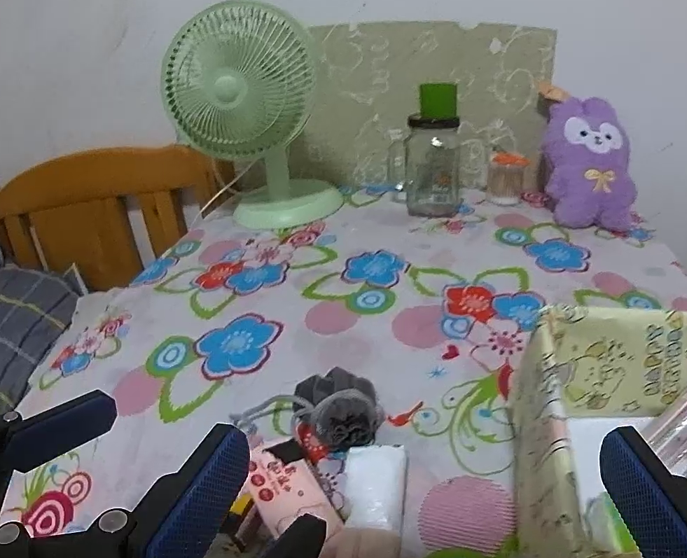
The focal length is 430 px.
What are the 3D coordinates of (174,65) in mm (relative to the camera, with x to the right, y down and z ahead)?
(-231, -276, 484)

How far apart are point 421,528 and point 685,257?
2.494 ft

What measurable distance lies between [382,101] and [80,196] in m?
0.716

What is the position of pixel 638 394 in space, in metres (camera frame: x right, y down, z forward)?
(0.187, 0.074, 0.223)

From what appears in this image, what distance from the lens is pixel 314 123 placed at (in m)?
0.711

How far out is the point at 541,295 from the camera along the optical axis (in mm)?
401

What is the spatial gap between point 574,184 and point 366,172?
1.149 ft

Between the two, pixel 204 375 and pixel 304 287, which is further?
pixel 304 287

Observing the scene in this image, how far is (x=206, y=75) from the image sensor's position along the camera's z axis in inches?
18.64

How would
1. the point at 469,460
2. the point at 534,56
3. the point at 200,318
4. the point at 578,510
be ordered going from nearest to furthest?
1. the point at 578,510
2. the point at 469,460
3. the point at 200,318
4. the point at 534,56

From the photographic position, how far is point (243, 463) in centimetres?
10.9

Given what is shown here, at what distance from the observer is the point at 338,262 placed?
0.501 metres

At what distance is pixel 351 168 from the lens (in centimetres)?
73.5

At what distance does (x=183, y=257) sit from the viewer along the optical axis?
56.8 cm

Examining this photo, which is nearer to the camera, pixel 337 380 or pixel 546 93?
pixel 337 380

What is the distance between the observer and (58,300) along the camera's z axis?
0.861 meters

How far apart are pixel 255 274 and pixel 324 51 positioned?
1.314 ft

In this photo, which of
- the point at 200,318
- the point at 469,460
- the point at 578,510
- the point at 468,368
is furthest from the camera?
the point at 200,318

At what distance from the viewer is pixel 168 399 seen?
0.333m

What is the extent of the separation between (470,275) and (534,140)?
0.334 m

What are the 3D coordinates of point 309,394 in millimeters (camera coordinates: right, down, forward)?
(-25, 77, 285)

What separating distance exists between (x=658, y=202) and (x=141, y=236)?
1.054m

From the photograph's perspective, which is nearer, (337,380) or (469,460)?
(469,460)
